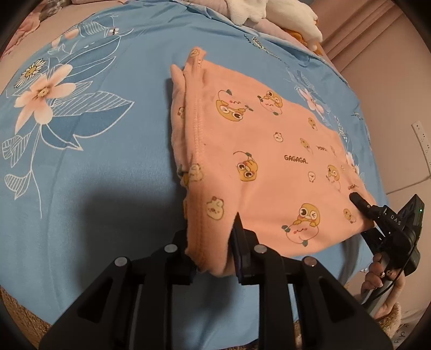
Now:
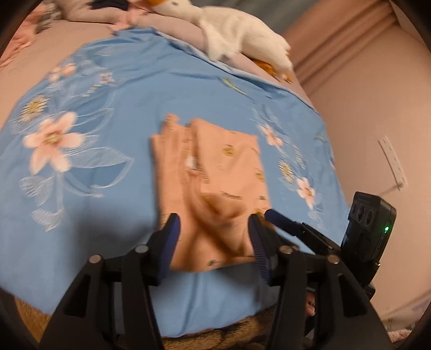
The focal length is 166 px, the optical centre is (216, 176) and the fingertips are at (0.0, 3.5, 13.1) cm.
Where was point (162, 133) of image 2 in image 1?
[185, 69]
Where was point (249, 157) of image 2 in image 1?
[295, 117]
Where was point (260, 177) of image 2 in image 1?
[309, 142]
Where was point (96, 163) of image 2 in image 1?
[82, 110]
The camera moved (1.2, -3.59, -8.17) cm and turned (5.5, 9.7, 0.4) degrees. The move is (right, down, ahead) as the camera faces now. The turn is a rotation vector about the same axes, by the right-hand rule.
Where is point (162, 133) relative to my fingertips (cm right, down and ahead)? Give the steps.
Same point in image 1: (185, 69)
Lens distortion: too large to triangulate
Depth by eye ~ 23.0 cm
Right of the camera ~ -7.8 cm
Down from the camera ~ -6.3 cm
Offset = (right, down, depth) - fingertips = (-7.8, -6.3, 23.0) - (0.0, 3.5, 13.1) = (-7.8, -9.8, 9.9) cm
Would the fingertips close on that exact spot? no
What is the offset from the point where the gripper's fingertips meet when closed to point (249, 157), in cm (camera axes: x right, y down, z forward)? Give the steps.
Same point in image 1: (295, 117)
Lens distortion: too large to triangulate
Depth by eye ~ 30.7 cm
Right of the camera ~ 6.4 cm
Down from the camera ~ -3.6 cm
Offset = (right, down, depth) - fingertips = (6.4, -3.6, 30.7) - (0.0, 3.5, 13.1) = (6.4, -7.1, 17.6) cm
Would the fingertips close on that exact spot? no
